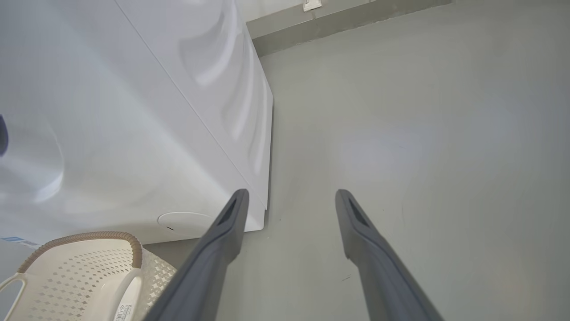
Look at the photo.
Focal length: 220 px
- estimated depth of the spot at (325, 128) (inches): 20.9
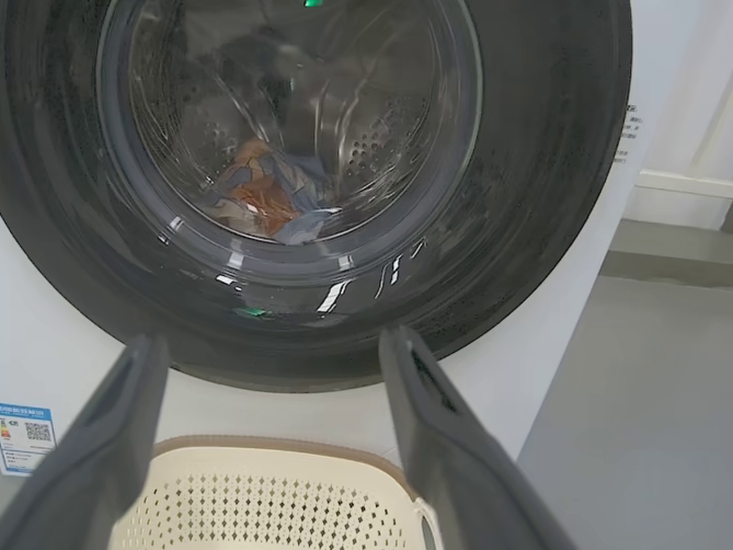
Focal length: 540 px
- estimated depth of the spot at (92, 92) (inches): 15.2
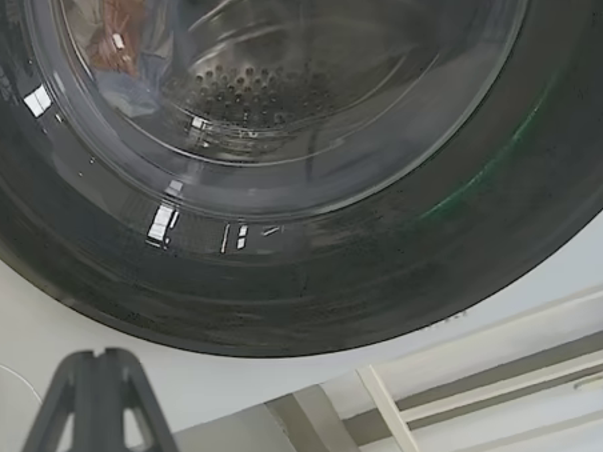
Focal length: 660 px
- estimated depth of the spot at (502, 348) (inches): 65.3
